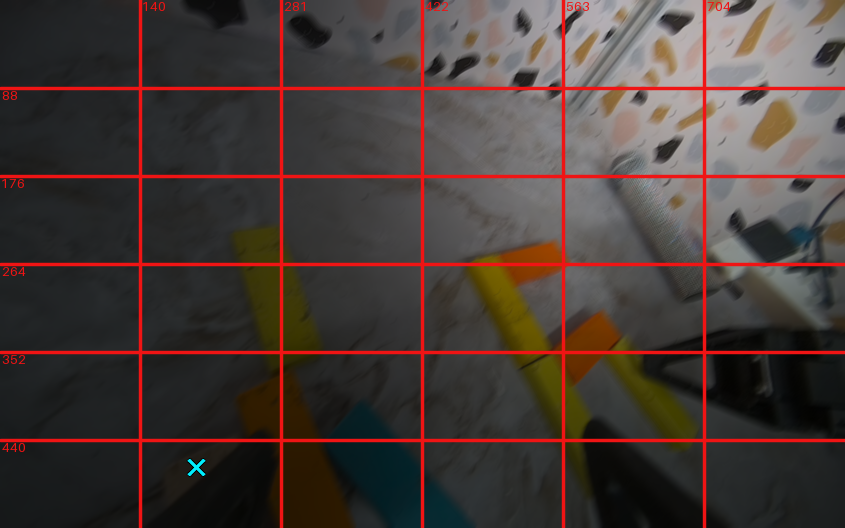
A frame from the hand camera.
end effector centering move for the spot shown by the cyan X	left: 9.7 centimeters; down: 4.1 centimeters
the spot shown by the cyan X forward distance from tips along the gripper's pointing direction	1.8 centimeters
